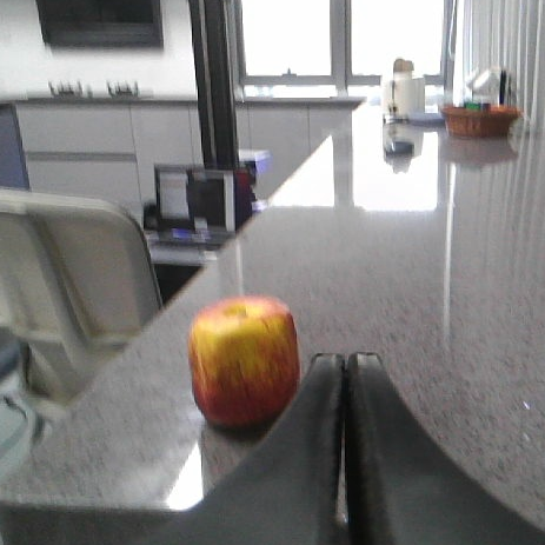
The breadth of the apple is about 6.3 cm.
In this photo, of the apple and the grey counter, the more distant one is the grey counter.
